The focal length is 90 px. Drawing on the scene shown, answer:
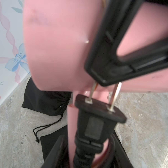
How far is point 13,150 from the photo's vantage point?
354mm

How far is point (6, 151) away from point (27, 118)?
126 millimetres

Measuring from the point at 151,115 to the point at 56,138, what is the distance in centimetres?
31.9

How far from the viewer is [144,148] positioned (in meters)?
0.256

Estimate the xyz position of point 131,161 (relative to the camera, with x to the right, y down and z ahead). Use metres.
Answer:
(0.130, 0.200, 0.251)

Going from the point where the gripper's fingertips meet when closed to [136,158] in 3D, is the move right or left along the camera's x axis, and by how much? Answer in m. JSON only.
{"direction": "right", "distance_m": 0.142}

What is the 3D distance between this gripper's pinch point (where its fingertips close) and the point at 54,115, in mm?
261

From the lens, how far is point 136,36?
0.047 meters

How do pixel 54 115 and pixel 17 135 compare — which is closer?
pixel 54 115

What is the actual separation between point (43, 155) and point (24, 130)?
0.126 metres

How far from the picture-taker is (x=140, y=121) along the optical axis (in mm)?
285

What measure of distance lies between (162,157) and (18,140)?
18.79 inches

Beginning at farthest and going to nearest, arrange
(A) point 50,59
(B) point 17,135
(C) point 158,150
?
(B) point 17,135
(C) point 158,150
(A) point 50,59

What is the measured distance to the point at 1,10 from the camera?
0.367 meters

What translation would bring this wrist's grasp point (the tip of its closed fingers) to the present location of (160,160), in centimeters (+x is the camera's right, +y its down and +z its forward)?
(19.8, 13.6, 14.2)

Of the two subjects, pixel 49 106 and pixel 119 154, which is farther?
pixel 49 106

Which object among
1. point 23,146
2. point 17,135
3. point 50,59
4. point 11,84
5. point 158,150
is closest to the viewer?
point 50,59

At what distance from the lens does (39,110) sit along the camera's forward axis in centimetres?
34.7

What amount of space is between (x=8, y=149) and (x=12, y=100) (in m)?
0.197

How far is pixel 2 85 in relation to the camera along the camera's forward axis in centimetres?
46.7

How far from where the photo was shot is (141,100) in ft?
1.020

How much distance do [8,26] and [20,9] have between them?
8.8 cm

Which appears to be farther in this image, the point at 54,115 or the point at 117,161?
the point at 54,115

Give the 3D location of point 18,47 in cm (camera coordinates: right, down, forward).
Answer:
(-30.9, -16.2, 45.6)

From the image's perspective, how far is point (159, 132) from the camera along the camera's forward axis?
0.860ft

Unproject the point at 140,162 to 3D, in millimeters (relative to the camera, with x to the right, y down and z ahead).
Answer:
(154, 198, 246)

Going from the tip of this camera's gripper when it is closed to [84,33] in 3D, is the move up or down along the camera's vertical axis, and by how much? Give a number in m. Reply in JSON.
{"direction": "up", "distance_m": 0.074}
